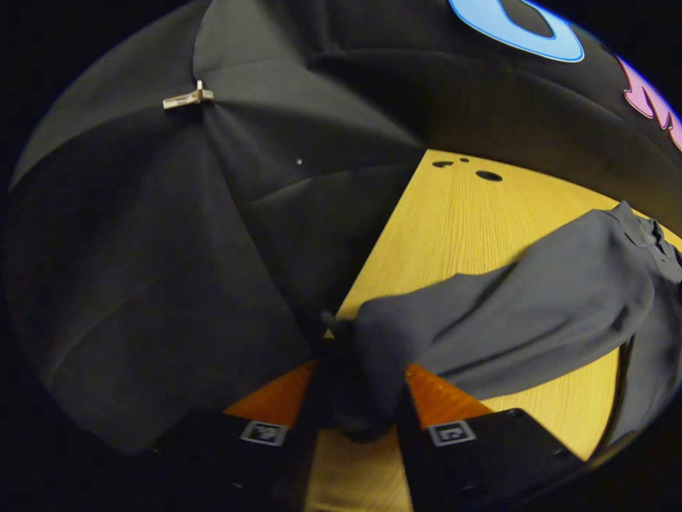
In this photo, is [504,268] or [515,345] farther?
[504,268]

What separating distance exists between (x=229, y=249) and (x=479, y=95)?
0.62 m

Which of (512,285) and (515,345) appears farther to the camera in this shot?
(512,285)

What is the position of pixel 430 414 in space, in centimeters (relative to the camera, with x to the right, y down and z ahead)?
(3.5, 7.4, 7.4)

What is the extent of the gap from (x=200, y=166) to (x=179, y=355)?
393mm

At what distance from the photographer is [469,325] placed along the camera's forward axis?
151mm

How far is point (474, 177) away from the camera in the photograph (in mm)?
378

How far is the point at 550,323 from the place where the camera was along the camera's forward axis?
0.449 ft

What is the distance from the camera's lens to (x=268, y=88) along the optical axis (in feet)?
1.14

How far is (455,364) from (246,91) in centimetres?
55.0

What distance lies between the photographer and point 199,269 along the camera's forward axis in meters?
0.39

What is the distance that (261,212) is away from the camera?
0.49 metres

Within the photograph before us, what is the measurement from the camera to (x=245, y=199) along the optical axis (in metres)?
0.46

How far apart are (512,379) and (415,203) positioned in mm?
269

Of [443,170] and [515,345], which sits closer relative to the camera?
[515,345]

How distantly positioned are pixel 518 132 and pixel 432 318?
511 mm

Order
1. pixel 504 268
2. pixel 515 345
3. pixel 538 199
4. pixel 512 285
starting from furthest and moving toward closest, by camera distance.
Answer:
pixel 538 199, pixel 504 268, pixel 512 285, pixel 515 345

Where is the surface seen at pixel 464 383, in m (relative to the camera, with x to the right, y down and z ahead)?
(0.077, 0.093, 0.120)

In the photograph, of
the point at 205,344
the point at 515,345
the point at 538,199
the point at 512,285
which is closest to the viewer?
the point at 515,345

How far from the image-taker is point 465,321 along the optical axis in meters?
0.15

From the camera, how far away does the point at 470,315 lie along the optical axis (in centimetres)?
15.9

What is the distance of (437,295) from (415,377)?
3.39 inches

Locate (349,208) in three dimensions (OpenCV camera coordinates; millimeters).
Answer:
(19, -129, 565)
